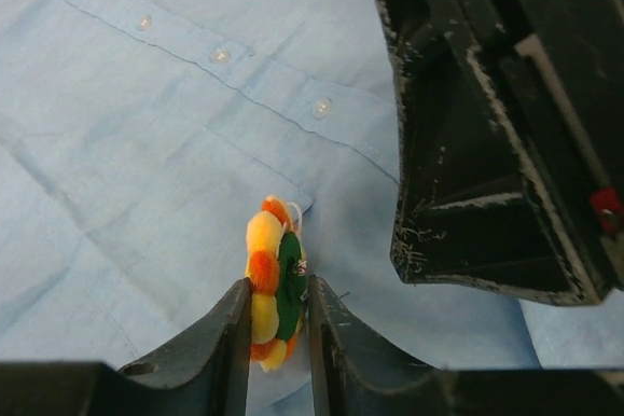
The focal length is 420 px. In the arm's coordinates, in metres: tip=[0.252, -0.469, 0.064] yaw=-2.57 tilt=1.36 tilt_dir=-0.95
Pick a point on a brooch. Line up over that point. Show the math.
Brooch: pixel (266, 265)
Where the gripper would land: (280, 289)
Error right in the image ~ -0.002 m
Error up in the image ~ 0.005 m
Image right, in the arm's axes = (cos(yaw), sin(yaw)) = (cos(-2.57), sin(-2.57)) = (-0.841, -0.541)
Image up, in the arm's axes = (-sin(yaw), cos(yaw)) = (0.541, -0.841)
Move = error right * image right + error up * image up = -0.002 * (-0.841, -0.541) + 0.005 * (0.541, -0.841) = (0.004, -0.003) m
Target = tip + move = (0.252, -0.469) + (0.004, -0.003) = (0.256, -0.472) m
Distance to move = sqrt(0.004**2 + (-0.003)**2) = 0.005 m
Lined up already (within 0.02 m)? 0.005 < 0.02, so yes
